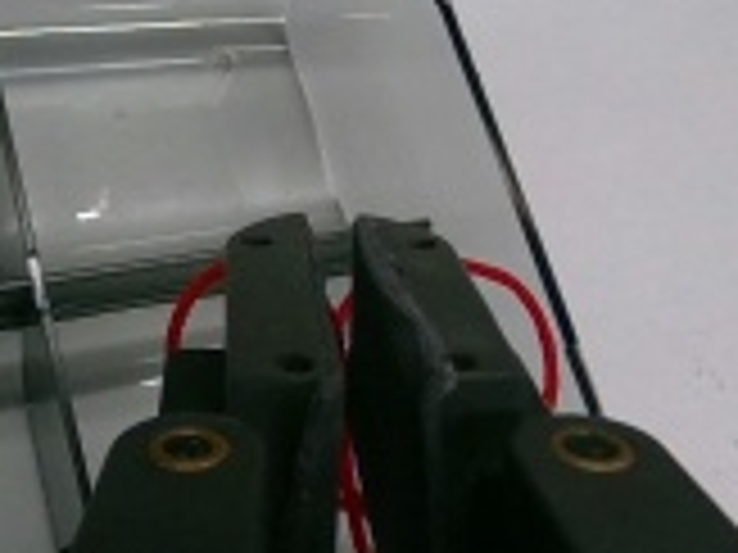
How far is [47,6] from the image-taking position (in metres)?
0.163

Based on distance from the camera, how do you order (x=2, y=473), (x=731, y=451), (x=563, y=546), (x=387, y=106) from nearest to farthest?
(x=563, y=546), (x=2, y=473), (x=387, y=106), (x=731, y=451)

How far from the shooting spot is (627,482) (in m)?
0.073

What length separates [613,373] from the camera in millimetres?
185

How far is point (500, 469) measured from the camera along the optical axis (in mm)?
79

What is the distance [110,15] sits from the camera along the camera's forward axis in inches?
6.61

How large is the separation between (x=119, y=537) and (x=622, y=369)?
138 millimetres

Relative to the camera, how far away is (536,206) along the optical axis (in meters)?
0.191

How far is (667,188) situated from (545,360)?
0.088 meters

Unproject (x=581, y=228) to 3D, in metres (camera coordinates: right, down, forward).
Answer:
(0.040, -0.009, 0.194)

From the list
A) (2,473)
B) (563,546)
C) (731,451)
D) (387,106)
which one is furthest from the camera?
(731,451)

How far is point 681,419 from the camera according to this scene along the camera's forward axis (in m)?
0.187

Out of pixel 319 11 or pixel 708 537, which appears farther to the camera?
pixel 319 11

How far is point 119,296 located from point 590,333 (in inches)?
3.46

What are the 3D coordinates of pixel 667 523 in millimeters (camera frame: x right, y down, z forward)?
(20, 17, 68)

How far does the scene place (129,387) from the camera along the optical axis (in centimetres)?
14.6

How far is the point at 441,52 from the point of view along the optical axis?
0.465ft

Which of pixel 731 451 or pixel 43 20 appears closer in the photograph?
pixel 43 20

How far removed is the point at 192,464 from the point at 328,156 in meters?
0.110

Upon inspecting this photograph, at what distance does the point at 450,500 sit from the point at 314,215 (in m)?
0.094

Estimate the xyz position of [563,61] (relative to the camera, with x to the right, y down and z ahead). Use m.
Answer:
(0.039, -0.044, 0.208)
